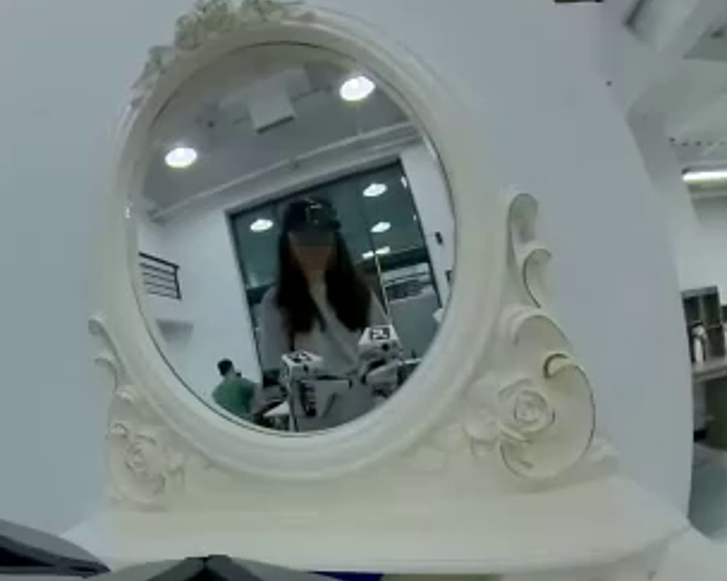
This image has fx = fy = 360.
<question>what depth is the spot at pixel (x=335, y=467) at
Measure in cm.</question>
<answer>about 39.4 cm</answer>
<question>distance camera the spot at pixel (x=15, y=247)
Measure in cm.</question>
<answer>about 51.9 cm</answer>
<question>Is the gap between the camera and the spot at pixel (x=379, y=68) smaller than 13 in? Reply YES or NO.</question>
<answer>NO</answer>
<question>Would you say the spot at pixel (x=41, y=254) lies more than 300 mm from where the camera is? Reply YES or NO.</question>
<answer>YES</answer>
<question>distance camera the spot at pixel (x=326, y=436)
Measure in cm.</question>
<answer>about 41.3 cm</answer>
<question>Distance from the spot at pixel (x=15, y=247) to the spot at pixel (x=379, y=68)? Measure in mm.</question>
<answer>about 729 mm</answer>
